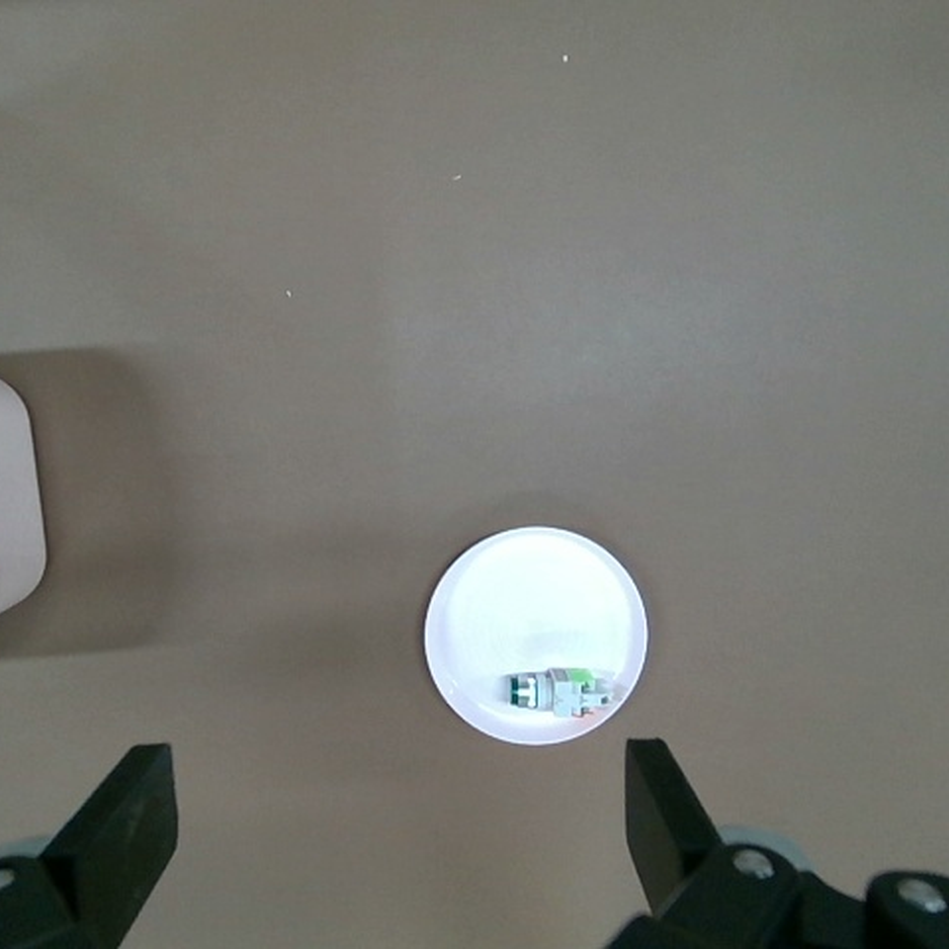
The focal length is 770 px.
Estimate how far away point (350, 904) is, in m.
0.668
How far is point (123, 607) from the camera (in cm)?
64.9
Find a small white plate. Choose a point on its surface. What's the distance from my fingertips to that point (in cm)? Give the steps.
Where the fingertips would meet: pixel (401, 756), depth ≈ 16.4 cm
Small white plate: pixel (536, 598), depth ≈ 64.1 cm
Forward = object depth - fingertip depth = 64.1 - 16.4 = 47.7 cm
Right of the fingertips ≈ 8.2 cm
Down from the fingertips ≈ 4.1 cm
Straight-line distance = √(forward² + right² + down²) = √(47.7² + 8.2² + 4.1²) = 48.6 cm
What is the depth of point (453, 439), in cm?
63.6
